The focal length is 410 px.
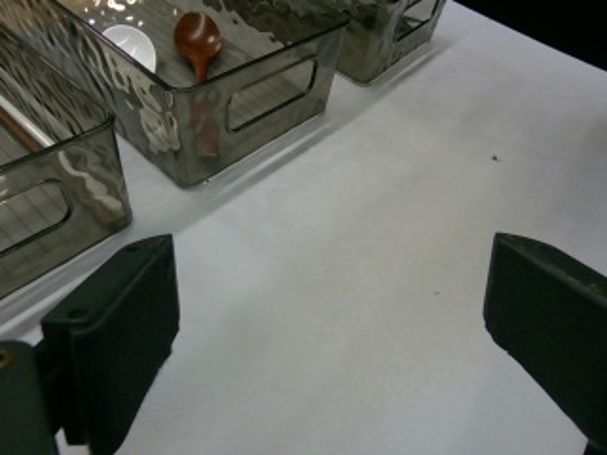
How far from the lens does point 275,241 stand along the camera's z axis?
25.4 centimetres

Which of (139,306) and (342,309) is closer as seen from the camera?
(139,306)

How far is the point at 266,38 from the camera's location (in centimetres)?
34.9

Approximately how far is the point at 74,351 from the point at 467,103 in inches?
15.83

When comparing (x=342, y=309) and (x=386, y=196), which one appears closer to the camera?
(x=342, y=309)

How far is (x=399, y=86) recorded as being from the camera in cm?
38.8

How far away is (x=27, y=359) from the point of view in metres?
0.059

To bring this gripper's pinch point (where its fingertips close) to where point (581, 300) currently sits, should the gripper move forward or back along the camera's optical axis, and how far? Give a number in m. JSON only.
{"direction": "back", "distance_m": 0.042}

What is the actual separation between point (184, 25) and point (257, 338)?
276mm

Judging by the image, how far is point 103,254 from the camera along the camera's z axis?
22.8cm

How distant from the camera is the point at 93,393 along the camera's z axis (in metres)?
0.063

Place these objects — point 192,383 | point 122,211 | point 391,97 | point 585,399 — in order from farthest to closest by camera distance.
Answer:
point 391,97 > point 122,211 > point 192,383 > point 585,399

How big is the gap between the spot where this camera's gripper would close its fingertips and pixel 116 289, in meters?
0.059

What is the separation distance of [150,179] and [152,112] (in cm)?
5.0

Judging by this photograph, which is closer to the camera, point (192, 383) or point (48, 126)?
point (192, 383)

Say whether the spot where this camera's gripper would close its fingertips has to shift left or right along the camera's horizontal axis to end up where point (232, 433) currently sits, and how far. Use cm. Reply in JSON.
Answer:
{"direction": "left", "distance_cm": 4.1}

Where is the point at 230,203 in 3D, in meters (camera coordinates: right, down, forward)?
(-0.048, -0.015, 0.267)

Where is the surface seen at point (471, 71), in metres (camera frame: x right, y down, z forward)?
(0.176, -0.164, 0.430)

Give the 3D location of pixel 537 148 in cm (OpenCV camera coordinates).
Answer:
(20.6, -6.9, 36.2)

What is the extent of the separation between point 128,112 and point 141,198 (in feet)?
0.181

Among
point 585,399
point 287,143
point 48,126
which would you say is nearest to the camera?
point 585,399

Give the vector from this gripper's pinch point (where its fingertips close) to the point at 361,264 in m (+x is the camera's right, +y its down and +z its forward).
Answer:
(0.027, 0.016, 0.142)

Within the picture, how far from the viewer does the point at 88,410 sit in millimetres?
64

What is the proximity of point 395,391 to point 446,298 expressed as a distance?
69 millimetres

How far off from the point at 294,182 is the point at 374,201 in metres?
0.057

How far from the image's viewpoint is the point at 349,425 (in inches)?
7.72

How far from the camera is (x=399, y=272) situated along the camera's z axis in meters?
0.255
